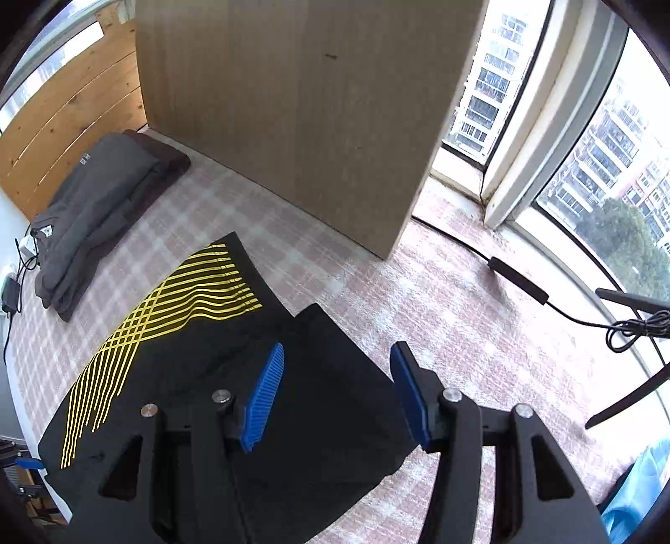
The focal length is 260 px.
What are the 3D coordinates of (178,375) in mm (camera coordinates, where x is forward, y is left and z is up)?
(178, 134, -82)

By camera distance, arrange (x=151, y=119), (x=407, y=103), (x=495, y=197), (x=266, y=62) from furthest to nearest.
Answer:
(x=151, y=119) > (x=495, y=197) > (x=266, y=62) > (x=407, y=103)

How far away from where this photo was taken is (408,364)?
0.311 feet

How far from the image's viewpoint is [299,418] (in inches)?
6.79

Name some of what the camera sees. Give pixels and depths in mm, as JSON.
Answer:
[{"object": "wooden panel", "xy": [302, 105], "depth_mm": 164}, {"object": "trousers", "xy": [328, 397], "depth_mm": 180}]

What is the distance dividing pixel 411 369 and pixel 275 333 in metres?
0.133

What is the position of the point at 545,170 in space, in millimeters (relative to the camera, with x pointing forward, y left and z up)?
(165, -195, 100)

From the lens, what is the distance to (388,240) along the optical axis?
210mm

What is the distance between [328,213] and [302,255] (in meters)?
0.045

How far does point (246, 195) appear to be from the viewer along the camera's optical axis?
0.863ft

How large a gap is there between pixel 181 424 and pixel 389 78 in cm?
19.1

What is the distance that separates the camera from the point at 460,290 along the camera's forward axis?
0.217 metres

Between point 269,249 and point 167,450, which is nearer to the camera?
point 167,450

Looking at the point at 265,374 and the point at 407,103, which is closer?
the point at 265,374

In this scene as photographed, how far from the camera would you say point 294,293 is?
21.7 centimetres

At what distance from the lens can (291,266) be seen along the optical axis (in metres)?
0.227

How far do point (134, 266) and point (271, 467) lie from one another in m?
0.252

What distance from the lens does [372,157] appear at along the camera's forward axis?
164 millimetres
